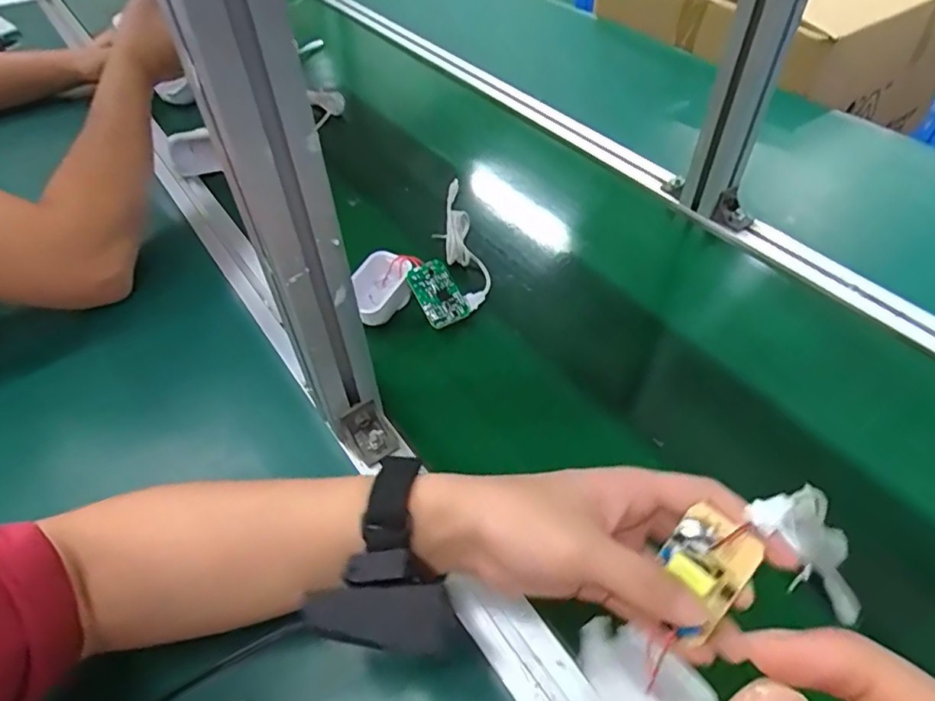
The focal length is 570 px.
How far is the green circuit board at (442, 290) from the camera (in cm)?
50.6
